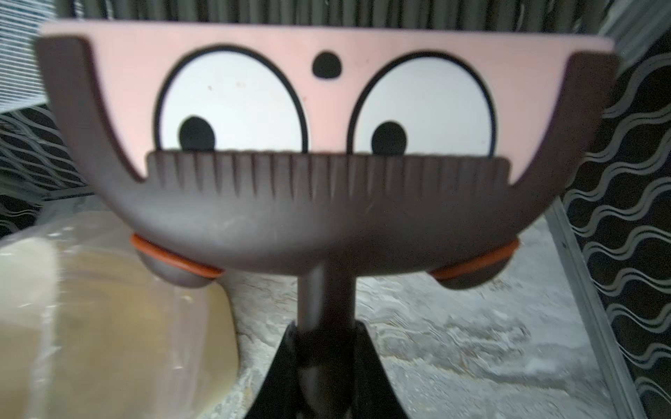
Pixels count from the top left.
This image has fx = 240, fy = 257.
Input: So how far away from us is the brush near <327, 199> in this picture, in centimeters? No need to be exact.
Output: I'd estimate 6 centimeters.
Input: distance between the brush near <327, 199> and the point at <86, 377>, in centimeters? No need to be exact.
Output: It comes to 24 centimeters.
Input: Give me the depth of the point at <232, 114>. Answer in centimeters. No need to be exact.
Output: About 6 centimeters.
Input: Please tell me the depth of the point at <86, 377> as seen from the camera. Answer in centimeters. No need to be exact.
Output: Around 17 centimeters.
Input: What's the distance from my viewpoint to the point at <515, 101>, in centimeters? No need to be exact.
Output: 6 centimeters or so.
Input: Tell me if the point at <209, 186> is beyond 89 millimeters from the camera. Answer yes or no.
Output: no
